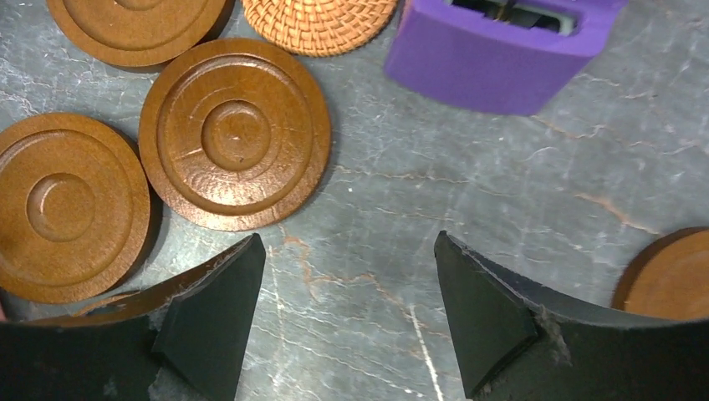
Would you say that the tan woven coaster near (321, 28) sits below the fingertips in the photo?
no
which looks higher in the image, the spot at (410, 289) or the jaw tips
the jaw tips
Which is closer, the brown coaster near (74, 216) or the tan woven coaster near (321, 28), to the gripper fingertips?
the tan woven coaster
